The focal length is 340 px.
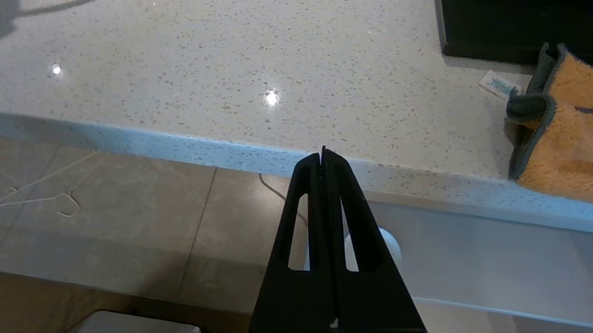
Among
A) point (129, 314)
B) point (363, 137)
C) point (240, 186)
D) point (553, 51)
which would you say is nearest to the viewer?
point (363, 137)

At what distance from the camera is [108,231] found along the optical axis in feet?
3.670

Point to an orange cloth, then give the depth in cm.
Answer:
(572,139), 22.5 cm

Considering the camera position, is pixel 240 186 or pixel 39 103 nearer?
pixel 39 103

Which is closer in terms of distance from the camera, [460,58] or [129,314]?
[460,58]

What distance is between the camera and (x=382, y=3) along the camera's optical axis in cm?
33.8

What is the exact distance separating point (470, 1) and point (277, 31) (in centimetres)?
19.4

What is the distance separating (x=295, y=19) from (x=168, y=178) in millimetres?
1014

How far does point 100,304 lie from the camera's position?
1.014m

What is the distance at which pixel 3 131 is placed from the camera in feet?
0.949

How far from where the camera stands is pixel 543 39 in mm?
318

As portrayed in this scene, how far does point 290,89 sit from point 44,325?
1.156 meters

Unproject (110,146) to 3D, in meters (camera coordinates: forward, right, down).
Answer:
(0.286, -0.157, -0.017)

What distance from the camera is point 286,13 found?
1.071 feet

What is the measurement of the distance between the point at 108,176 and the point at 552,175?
1296 millimetres

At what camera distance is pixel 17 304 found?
1009 millimetres

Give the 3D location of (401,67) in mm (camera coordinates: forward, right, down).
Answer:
(299, 91, -86)

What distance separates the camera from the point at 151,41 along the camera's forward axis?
1.004 ft
